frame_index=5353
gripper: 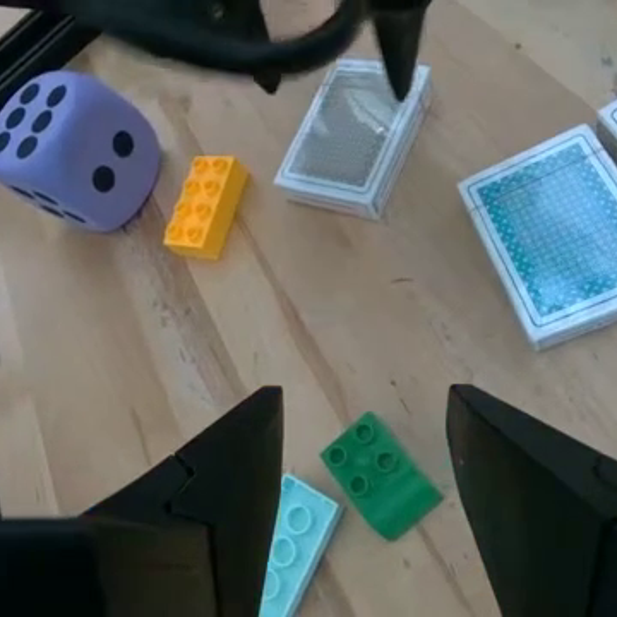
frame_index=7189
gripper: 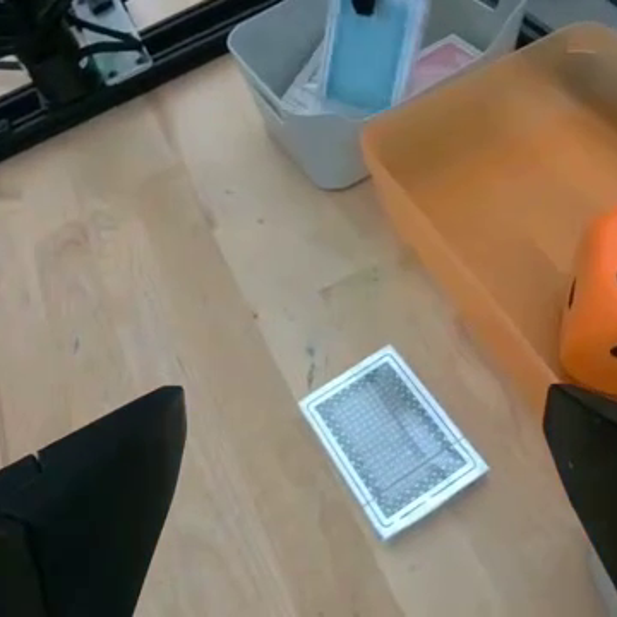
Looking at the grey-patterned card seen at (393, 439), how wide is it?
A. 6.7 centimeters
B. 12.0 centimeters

A

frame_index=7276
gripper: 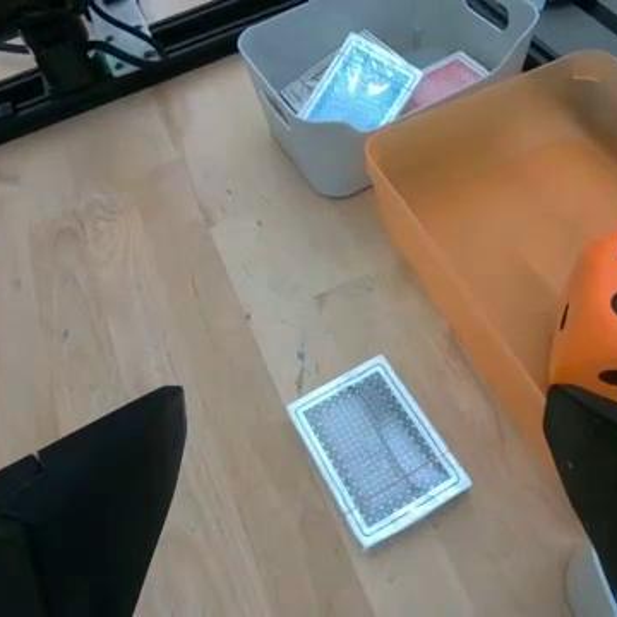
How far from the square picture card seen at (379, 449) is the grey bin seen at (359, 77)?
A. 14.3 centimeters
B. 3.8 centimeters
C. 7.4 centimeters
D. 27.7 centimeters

D

